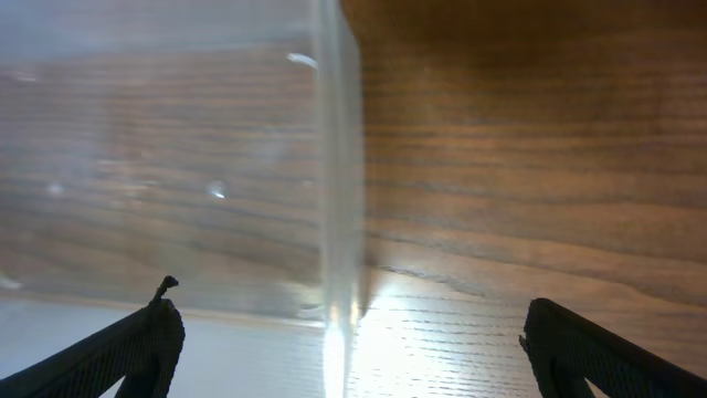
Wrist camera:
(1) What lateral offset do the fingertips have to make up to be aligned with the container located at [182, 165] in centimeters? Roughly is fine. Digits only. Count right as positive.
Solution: -10
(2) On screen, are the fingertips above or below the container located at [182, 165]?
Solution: Below.
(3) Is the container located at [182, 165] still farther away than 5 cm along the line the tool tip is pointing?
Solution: Yes.
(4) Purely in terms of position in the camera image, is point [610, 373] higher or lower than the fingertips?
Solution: Lower.
